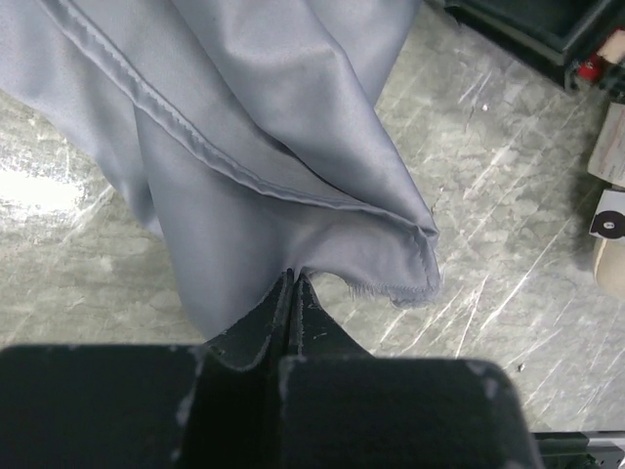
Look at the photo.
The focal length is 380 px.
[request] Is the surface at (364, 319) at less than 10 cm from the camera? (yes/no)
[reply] no
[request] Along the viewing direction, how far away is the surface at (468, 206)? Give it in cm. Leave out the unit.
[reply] 26.6
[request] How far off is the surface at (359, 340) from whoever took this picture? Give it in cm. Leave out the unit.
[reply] 26.5
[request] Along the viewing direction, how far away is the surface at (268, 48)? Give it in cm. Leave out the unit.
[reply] 14.7
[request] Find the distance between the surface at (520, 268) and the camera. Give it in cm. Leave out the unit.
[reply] 30.7
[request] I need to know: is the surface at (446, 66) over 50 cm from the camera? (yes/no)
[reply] no
